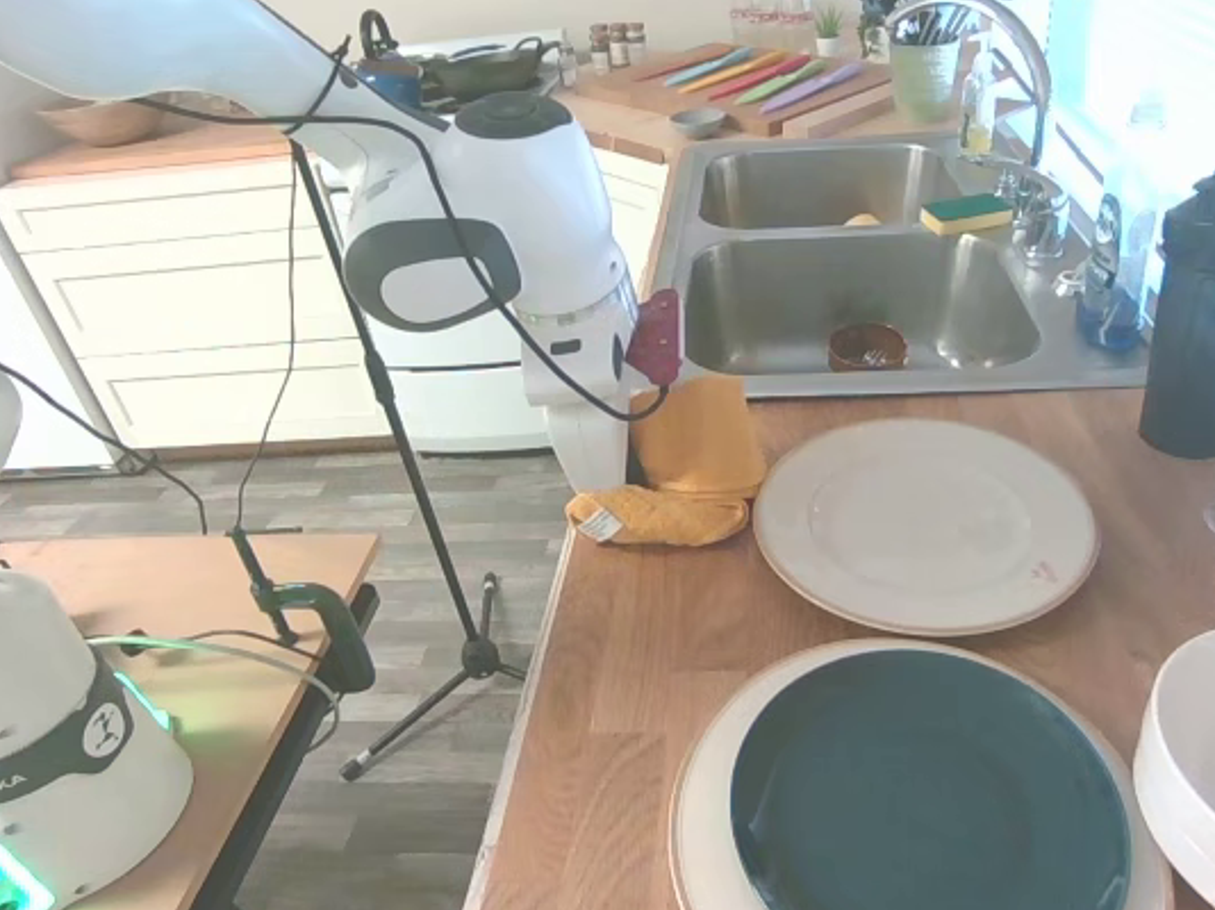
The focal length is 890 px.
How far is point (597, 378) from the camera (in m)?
0.586
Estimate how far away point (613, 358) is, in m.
0.596
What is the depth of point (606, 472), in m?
0.622
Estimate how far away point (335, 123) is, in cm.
60.4
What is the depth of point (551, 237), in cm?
56.0
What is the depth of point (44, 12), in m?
0.422
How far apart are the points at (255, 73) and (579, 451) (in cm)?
31.7
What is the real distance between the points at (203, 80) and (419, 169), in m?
0.139
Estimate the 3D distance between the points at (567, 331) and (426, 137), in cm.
16.9
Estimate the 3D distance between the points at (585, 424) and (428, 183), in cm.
18.4
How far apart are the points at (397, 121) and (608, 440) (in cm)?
26.6
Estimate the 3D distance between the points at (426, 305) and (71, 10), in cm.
23.0
